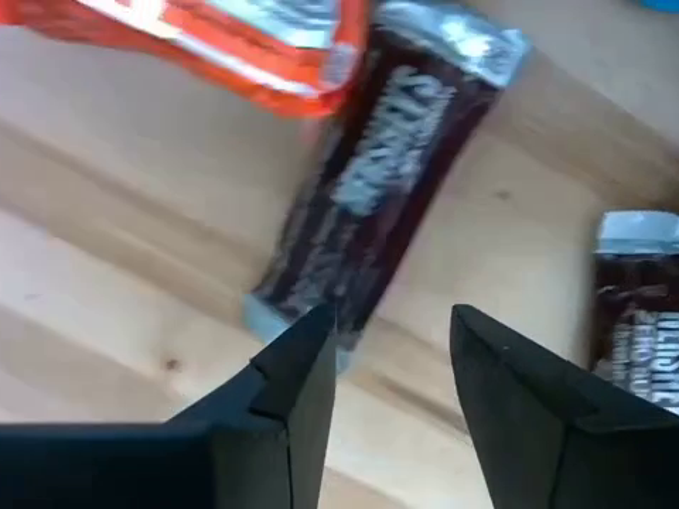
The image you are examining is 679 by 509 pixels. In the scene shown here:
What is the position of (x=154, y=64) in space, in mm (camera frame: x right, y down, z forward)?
(-40, -42, 103)

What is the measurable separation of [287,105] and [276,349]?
0.046 metres

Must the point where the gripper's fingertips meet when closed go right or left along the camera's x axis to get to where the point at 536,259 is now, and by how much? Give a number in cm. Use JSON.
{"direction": "right", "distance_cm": 3.2}

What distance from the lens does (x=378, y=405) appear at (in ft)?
0.444

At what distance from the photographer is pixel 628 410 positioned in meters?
0.059

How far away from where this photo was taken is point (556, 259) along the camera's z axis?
0.109m

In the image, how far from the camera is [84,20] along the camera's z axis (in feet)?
0.290

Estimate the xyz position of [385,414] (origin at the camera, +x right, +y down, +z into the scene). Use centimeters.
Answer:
(1.4, 4.8, 13.6)

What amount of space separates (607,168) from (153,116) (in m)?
0.103

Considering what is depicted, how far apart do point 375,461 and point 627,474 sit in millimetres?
109

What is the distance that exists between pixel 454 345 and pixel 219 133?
0.072 m

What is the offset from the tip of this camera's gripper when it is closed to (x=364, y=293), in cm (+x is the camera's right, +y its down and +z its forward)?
(-0.9, -0.8, 0.8)

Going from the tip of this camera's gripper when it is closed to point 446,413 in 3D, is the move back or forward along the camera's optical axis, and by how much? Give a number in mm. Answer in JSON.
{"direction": "forward", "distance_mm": 25}

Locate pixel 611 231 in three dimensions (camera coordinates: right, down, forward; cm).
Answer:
(6.1, -0.5, 9.9)

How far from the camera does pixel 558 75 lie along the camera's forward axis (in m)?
0.092

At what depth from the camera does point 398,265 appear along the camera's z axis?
4.44 inches

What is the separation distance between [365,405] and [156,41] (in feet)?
0.348

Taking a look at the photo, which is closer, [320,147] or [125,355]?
[320,147]

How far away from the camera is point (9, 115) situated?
4.44 inches

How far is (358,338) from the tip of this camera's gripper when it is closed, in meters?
0.019

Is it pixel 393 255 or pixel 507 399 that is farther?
pixel 393 255

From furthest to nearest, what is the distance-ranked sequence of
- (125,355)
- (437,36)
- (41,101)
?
(125,355) → (41,101) → (437,36)

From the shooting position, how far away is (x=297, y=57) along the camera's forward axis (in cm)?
8.4

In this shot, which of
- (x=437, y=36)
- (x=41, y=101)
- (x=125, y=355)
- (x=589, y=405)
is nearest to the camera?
(x=589, y=405)

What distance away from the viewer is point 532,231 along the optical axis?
4.21 inches
